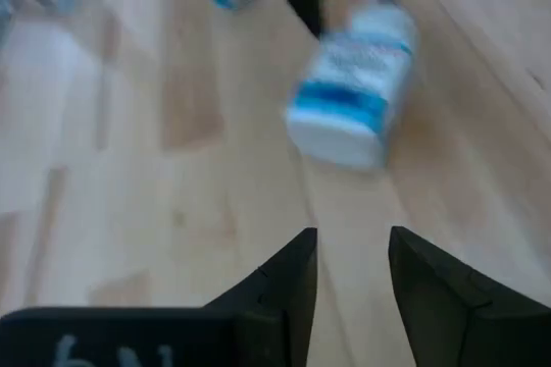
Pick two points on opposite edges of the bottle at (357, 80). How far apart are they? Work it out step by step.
True size ≈ 4.8 cm
Edge pixels: (310, 67), (404, 94)
Apparent size = √((404 − 310)² + (94 − 67)²) = 98 px
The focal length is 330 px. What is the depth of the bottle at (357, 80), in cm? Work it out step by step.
Depth = focal length × true size ÷ apparent size = 330 × 4.8 ÷ 98 = 16.2 cm
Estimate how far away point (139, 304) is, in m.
0.173
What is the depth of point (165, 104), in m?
0.241
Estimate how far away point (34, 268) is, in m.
0.200
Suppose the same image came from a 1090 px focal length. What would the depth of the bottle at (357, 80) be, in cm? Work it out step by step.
Depth = focal length × true size ÷ apparent size = 1090 × 4.8 ÷ 98 = 53.4 cm
